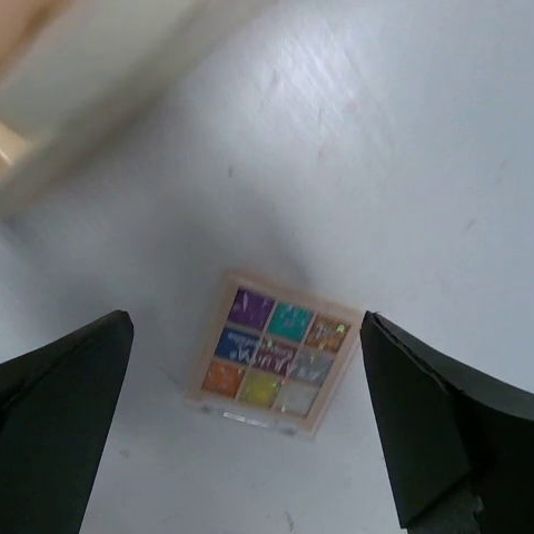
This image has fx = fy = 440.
What about the multicoloured palette @ x=279, y=347, within 3 centimetres of the jaw tips? Answer yes or no. -> No.
